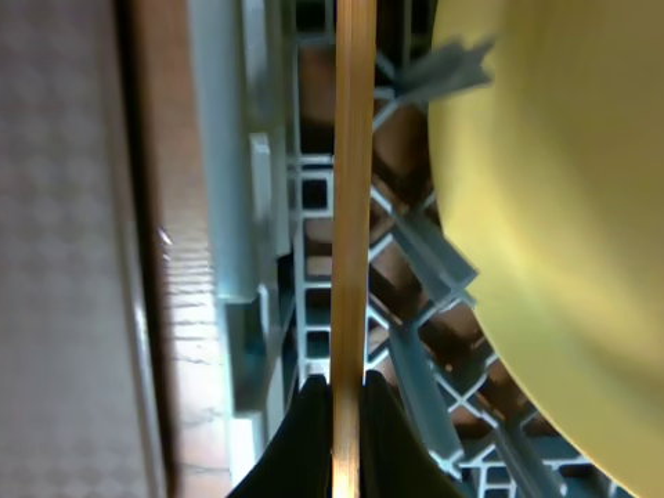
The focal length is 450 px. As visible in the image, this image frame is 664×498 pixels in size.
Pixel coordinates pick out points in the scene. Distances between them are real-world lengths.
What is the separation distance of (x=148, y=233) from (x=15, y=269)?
64 millimetres

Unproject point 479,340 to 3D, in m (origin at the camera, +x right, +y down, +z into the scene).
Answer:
(0.072, 0.045, 0.219)

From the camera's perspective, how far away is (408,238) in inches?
5.94

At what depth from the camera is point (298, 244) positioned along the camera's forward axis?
0.622 ft

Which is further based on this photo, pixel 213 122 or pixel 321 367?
pixel 321 367

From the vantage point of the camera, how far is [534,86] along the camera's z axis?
0.513ft

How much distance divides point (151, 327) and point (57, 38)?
0.128 meters

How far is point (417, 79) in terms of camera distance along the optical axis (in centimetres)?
14.3

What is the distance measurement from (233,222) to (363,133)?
0.121 ft

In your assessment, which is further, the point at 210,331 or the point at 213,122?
the point at 210,331

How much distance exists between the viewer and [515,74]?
15.6 centimetres

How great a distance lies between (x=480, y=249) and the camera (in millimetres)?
164

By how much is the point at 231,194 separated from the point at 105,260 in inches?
5.17

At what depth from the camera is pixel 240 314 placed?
0.374 feet

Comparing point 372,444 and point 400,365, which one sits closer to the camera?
point 372,444

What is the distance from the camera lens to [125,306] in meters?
0.210

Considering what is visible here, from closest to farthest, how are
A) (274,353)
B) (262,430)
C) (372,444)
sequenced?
(372,444) → (262,430) → (274,353)

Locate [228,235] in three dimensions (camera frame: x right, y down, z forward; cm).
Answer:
(-2.3, -0.3, 10.2)

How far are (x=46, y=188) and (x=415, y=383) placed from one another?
174 millimetres

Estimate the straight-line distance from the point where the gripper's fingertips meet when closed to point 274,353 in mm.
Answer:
46

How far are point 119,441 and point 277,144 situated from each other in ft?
0.603

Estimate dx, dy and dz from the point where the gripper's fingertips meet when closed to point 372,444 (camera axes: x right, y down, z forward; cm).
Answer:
(0.6, -0.4, -2.6)

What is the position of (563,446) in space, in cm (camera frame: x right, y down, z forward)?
(11.5, 9.7, 21.9)

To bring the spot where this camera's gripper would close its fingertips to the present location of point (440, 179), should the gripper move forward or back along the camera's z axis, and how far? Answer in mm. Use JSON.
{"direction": "forward", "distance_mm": 71}

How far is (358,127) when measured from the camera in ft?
0.271

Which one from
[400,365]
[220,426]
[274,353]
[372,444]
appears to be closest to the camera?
[372,444]

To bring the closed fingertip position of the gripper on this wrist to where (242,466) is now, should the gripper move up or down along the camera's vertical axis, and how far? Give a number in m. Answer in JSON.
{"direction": "down", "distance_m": 0.023}
